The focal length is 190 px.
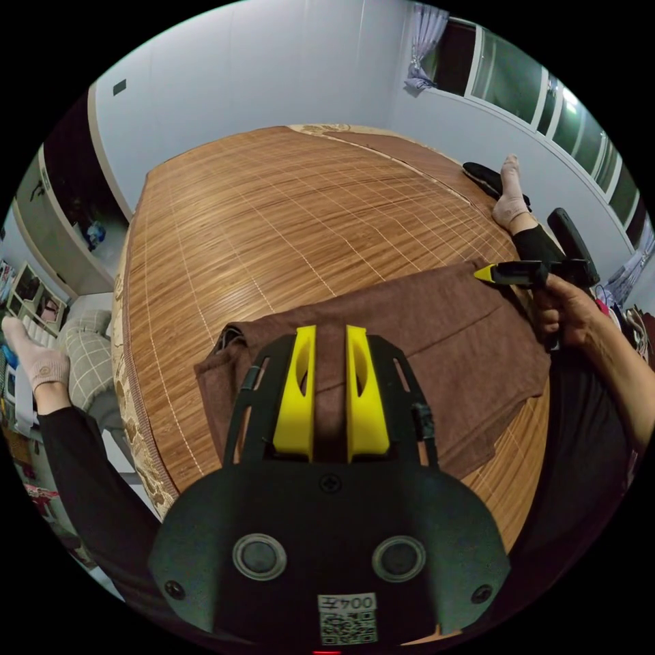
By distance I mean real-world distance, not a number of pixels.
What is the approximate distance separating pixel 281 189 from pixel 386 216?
0.23m

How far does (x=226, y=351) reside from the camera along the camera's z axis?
164mm

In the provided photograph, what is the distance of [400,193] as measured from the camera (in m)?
0.37

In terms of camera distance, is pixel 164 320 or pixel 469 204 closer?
pixel 164 320

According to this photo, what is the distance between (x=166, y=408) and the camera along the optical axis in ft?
0.48

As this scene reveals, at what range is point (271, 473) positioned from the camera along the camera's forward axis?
0.05 metres

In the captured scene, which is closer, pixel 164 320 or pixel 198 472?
pixel 198 472

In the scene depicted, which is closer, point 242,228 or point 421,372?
point 421,372

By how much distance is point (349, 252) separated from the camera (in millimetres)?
263

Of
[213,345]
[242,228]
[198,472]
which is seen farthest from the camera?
[242,228]

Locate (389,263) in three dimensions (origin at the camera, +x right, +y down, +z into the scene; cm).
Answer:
(8.7, -10.3, 26.3)

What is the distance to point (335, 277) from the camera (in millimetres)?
240

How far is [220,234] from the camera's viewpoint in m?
0.26

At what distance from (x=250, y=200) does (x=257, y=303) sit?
0.864 ft

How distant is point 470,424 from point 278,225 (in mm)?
372

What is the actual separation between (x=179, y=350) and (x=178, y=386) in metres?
0.04

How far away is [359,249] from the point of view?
268mm

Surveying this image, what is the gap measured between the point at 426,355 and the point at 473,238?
0.36 m

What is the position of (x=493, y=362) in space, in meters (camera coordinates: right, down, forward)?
(0.203, 0.035, 0.186)

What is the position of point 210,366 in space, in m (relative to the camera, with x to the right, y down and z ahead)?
(-0.107, 0.028, 0.152)

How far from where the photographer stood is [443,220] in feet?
1.12

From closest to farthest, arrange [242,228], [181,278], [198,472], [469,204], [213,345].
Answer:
[198,472] < [213,345] < [181,278] < [242,228] < [469,204]

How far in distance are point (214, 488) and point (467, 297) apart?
11.98 inches
